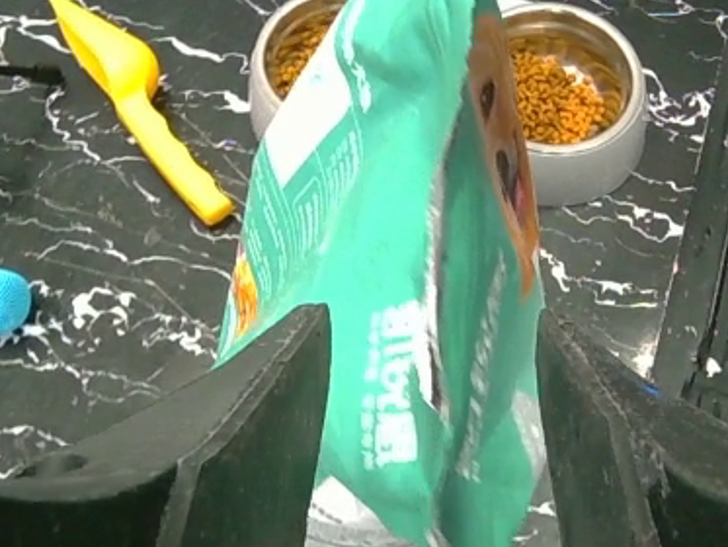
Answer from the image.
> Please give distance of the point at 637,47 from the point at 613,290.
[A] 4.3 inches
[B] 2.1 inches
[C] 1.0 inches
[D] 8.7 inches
D
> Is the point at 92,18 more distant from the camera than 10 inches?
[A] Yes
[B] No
A
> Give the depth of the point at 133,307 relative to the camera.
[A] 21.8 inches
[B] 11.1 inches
A
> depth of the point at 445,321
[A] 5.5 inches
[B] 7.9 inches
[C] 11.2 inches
B
